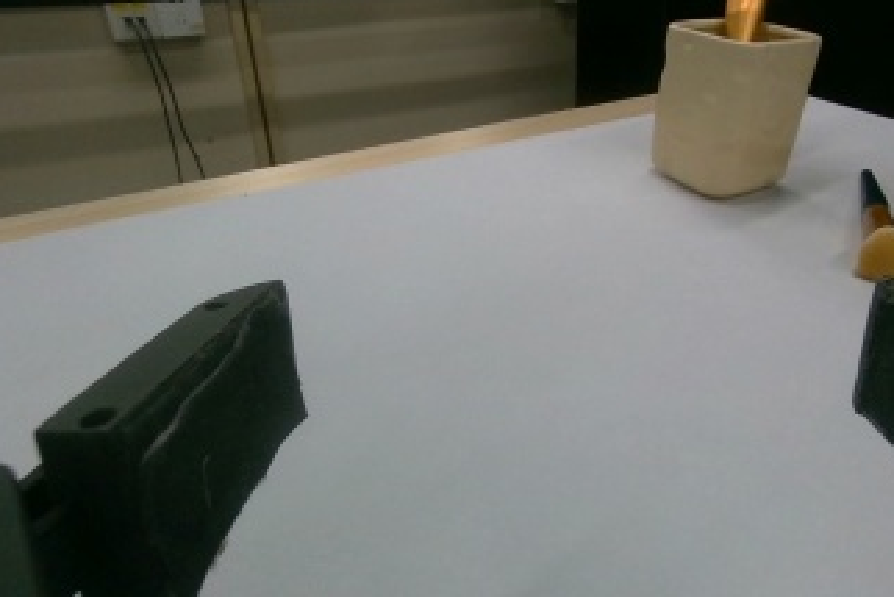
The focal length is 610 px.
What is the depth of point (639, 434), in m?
0.237
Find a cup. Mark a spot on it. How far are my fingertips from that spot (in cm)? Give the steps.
Where the fingertips would meet: pixel (568, 304), depth ≈ 11.4 cm
Cup: pixel (734, 104), depth ≈ 38.7 cm
Ahead = object depth − fingertip depth = 38.7 − 11.4 = 27.3 cm
Right of the fingertips ≈ 13.0 cm
Down from the fingertips ≈ -11.1 cm
Distance = √(ahead² + right² + down²) = √(27.3² + 13.0² + (-11.1)²) = 32.2 cm
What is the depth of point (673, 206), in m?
0.416
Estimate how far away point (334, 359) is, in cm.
27.0
